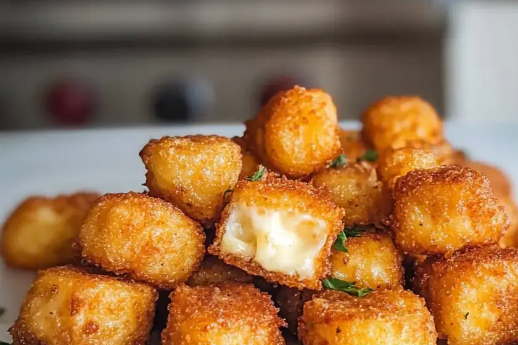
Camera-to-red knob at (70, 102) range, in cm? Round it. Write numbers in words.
One hundred thirty-three centimetres
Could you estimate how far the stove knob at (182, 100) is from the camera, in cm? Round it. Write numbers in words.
One hundred eleven centimetres
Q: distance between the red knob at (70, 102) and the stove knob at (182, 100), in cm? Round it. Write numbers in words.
Twenty-six centimetres
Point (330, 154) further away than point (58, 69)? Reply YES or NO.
NO
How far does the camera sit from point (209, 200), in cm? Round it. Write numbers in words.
Fifty-eight centimetres
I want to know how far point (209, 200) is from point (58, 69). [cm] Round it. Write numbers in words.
Eighty-four centimetres
